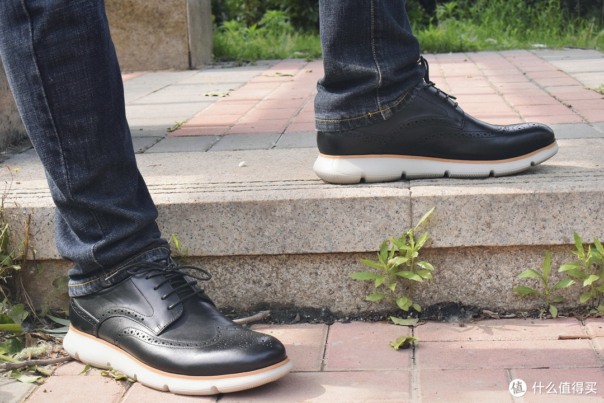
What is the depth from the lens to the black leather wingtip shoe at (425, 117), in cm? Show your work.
Edge pixels: (316, 143), (553, 131)
True span across the line of sight ≈ 29.3 cm
Apparent span = sqrt((553 - 316)^2 + (143 - 131)^2) = 237 px
Focal length ≈ 1460 px
Distance from the camera = focal length * true span / apparent span = 1460 * 29.3 / 237 = 180.5 cm
